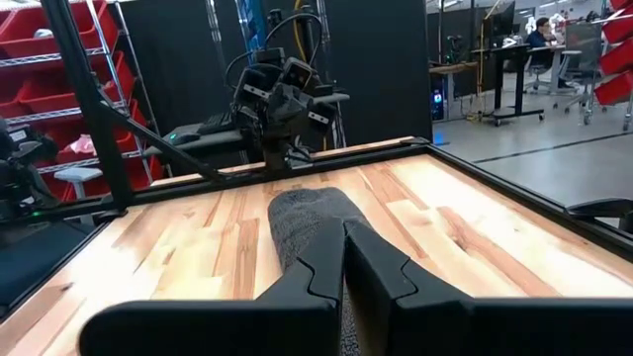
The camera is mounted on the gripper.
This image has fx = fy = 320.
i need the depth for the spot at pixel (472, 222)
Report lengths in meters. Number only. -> 0.46
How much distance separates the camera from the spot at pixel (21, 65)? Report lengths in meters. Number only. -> 1.88
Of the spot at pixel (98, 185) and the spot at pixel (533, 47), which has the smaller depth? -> spot at pixel (98, 185)
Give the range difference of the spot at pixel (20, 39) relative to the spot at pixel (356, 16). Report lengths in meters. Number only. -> -0.63
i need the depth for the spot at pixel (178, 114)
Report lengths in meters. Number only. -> 2.54
